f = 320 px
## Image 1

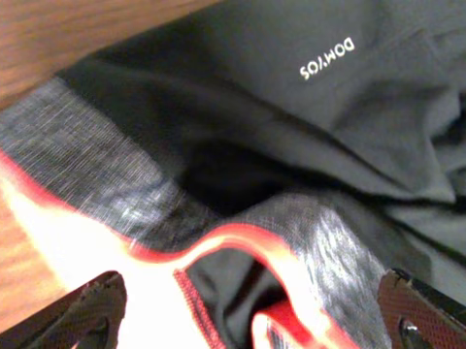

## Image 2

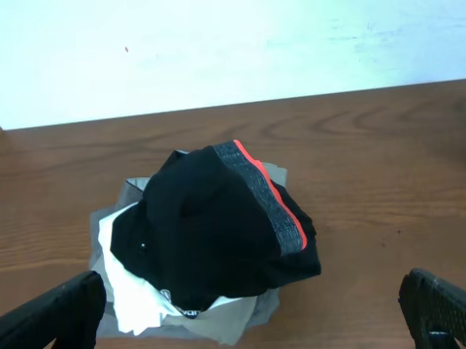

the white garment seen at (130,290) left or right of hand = Left.
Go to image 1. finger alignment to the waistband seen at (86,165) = 8.3 centimetres left, then 0.7 centimetres up.
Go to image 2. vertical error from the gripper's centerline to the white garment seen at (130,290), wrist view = 23.8 centimetres down.
